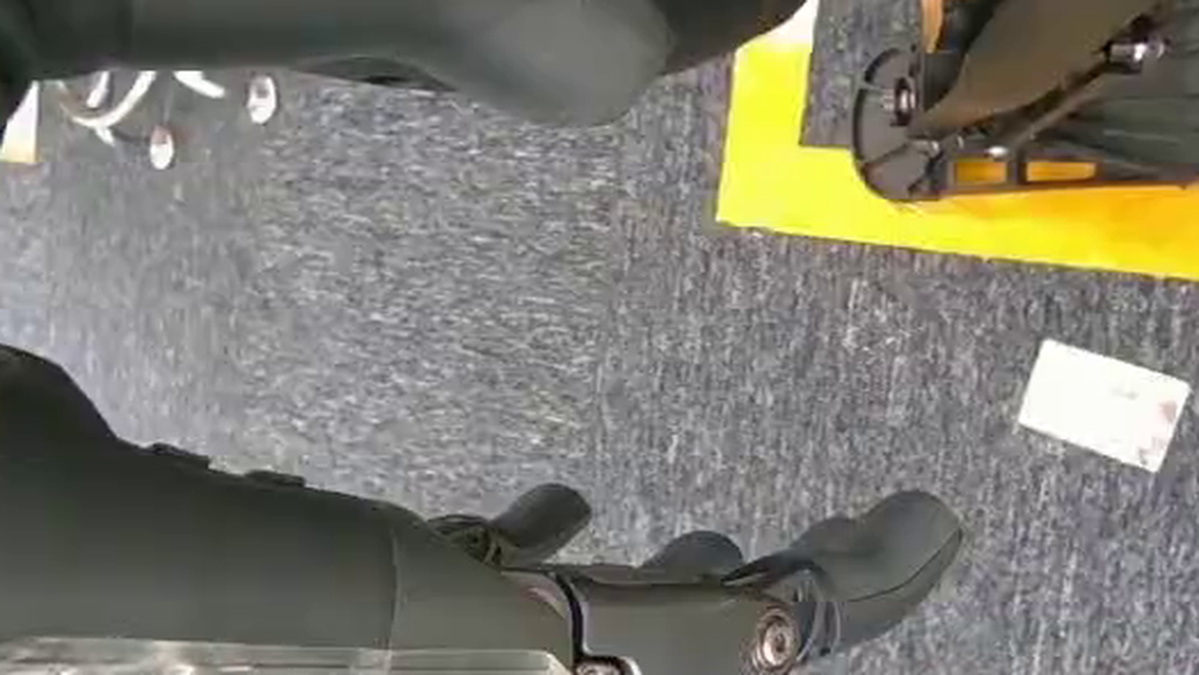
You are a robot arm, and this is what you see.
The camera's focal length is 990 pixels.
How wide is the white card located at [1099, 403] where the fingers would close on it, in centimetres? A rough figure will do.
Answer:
Roughly 5 centimetres.
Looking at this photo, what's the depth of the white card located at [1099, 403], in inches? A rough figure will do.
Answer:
Looks like 22 inches.
